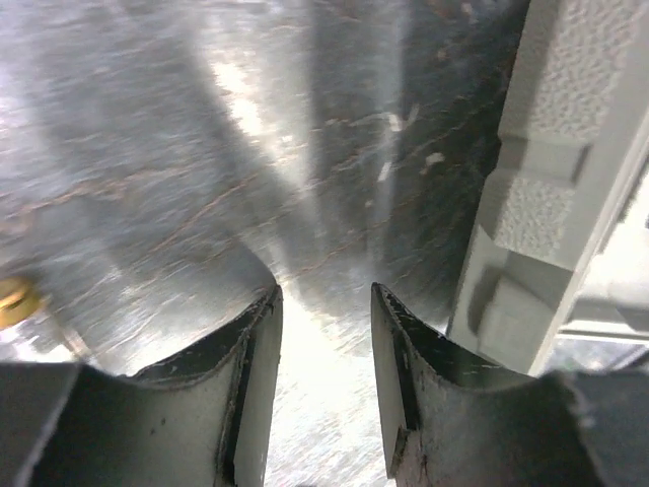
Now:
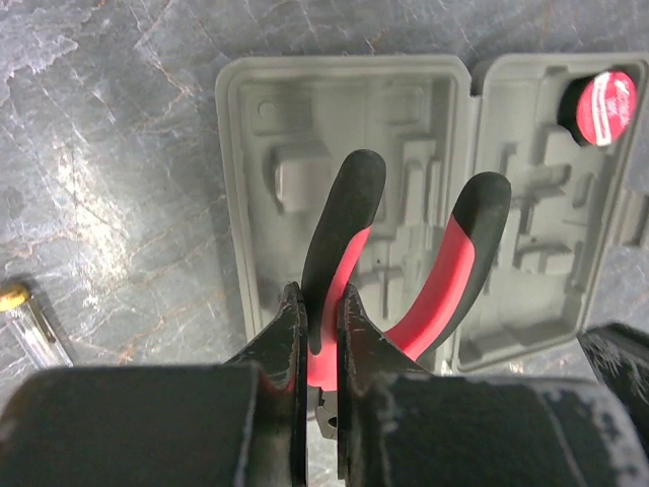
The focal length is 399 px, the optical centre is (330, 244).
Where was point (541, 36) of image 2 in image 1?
out of view
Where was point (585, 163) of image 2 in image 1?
out of view
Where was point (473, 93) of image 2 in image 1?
out of view
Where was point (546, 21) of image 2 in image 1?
out of view
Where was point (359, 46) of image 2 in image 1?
out of view
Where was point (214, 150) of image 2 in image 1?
[329, 42]
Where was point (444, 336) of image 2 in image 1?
moved
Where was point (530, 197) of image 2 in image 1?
out of view
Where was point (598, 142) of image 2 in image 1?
out of view
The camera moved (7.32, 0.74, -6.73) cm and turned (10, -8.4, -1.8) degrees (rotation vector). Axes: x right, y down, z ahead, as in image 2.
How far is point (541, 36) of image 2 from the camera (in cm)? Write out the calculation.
Match in image 1: out of view, so can't triangulate
Depth ≈ 22.4 cm
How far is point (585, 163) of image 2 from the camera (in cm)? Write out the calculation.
Match in image 1: out of view, so can't triangulate
Depth ≈ 26.2 cm
